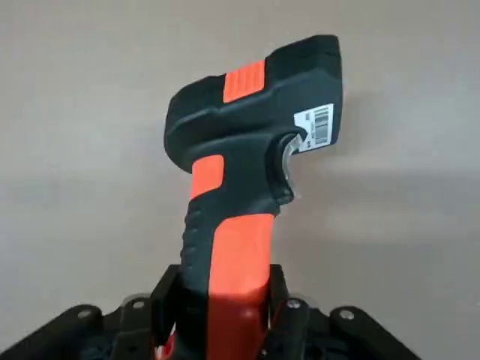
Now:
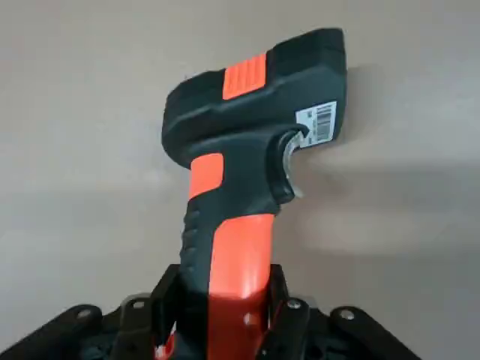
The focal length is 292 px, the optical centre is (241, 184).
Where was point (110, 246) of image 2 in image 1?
[63, 244]
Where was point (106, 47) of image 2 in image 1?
[66, 79]
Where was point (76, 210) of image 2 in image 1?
[34, 212]
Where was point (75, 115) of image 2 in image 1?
[37, 133]
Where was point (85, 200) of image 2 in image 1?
[42, 205]
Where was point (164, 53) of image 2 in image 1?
[115, 90]
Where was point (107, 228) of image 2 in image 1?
[61, 229]
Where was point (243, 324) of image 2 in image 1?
moved
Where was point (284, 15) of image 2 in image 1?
[211, 70]
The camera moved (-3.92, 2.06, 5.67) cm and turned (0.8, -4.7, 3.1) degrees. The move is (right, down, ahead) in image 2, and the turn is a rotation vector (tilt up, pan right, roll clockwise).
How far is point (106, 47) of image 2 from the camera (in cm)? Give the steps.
In image 1: (66, 79)
Lens distortion: small
Corrected for the turn = (66, 79) rotated by (-0.8, 4.7, -3.1) degrees = (93, 97)
Parallax in y = 97 - 47 = 50 px
Pixels from centre = 97 - 184 = -87 px
Depth = (focal length * move down - pixels from centre * move ahead) / parallax = (292 * 2.06 - (-87) * 5.67) / 50 = (601.52 - (-493.29)) / 50 = 1094.81 / 50 = 21.9 cm
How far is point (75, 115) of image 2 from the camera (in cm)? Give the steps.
In image 1: (37, 133)
Lens distortion: small
Corrected for the turn = (37, 133) rotated by (-0.8, 4.7, -3.1) degrees = (69, 150)
Parallax in y = 150 - 115 = 35 px
Pixels from centre = 150 - 184 = -34 px
Depth = (focal length * move down - pixels from centre * move ahead) / parallax = (292 * 2.06 - (-34) * 5.67) / 35 = (601.52 - (-192.78)) / 35 = 794.3 / 35 = 22.7 cm
